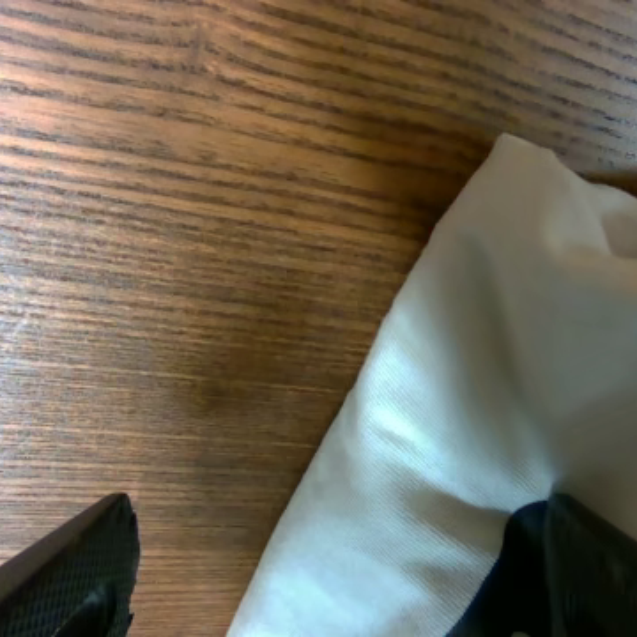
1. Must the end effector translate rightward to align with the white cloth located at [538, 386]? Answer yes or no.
Yes
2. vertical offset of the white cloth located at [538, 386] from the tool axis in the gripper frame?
Up 0.6 inches
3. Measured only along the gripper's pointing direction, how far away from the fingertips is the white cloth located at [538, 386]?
0.8 inches
